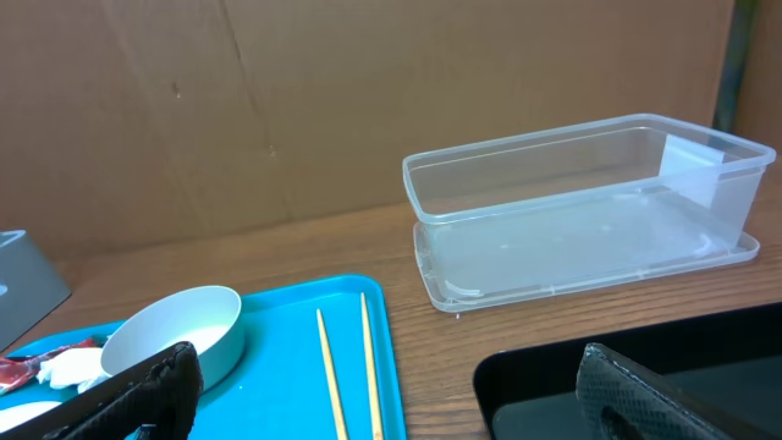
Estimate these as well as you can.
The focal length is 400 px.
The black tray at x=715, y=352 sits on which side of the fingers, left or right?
Right.

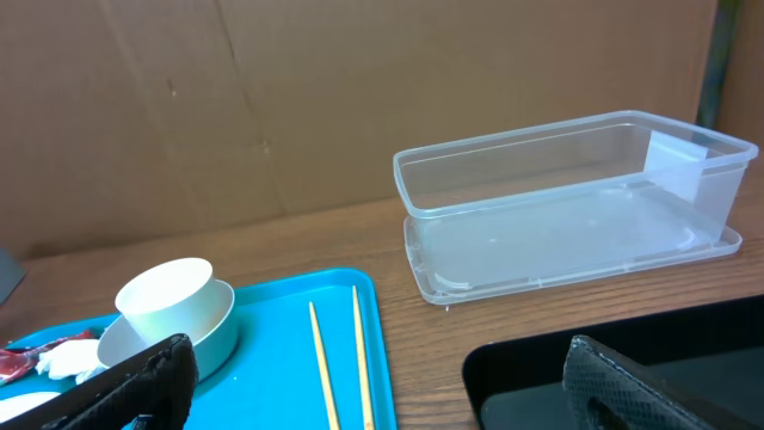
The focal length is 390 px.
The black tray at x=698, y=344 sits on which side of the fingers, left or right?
Right.

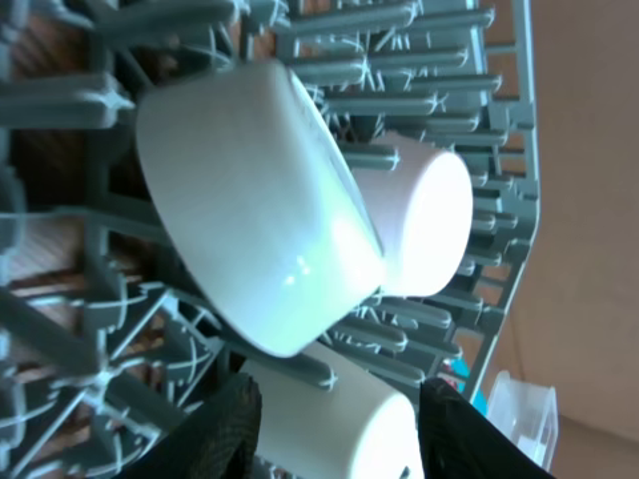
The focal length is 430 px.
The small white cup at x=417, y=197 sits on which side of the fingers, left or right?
Right.

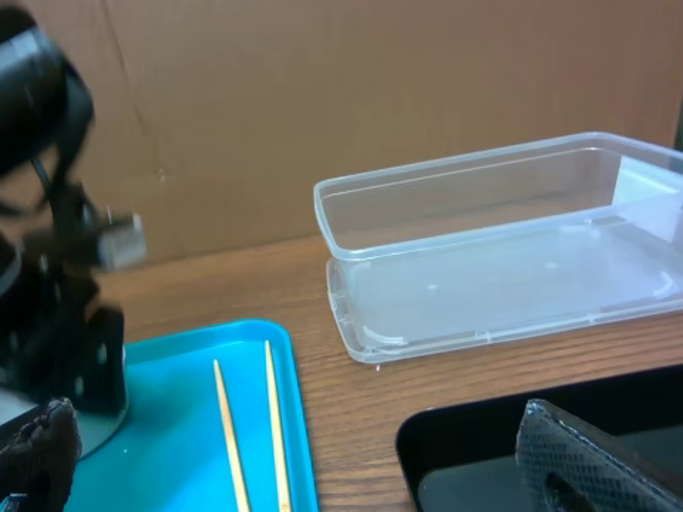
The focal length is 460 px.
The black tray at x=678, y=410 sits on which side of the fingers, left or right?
Right.

